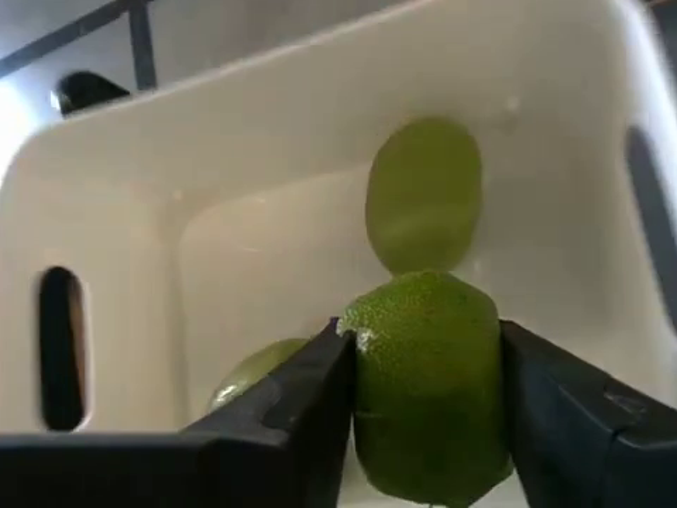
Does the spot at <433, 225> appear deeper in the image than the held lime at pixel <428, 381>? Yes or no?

Yes

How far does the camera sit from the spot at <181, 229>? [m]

0.220 meters

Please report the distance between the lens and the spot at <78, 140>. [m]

0.179 meters

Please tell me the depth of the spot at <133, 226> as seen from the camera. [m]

0.211 meters

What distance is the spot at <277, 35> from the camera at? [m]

0.252 meters

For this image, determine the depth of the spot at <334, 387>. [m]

0.079 meters

